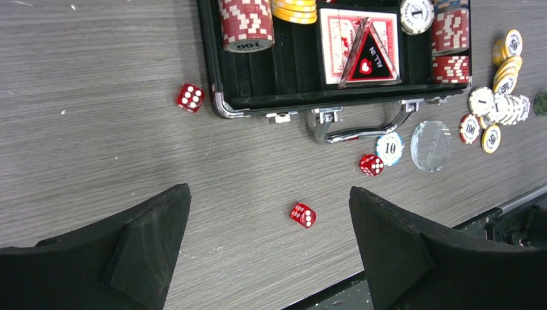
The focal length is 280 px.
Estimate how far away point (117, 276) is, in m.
0.080
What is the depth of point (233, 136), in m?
0.245
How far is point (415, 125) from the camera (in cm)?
33.5
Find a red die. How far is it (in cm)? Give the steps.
Pixel: (302, 214)
Opposite edges: (294, 208), (313, 222)
Size in the image = √((313 - 294)² + (222 - 208)²) = 24 px
Physical size ≈ 2.3 cm
Distance = focal length · physical size / size in the image = 280 · 2.3 / 24 = 26.8 cm
